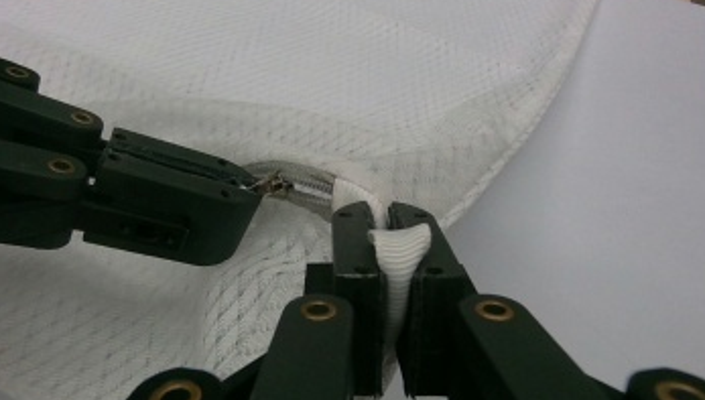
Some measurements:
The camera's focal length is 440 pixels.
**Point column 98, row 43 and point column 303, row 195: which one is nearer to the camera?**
point column 303, row 195

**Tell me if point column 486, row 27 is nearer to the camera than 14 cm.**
No.

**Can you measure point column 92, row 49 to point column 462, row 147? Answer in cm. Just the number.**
22.1

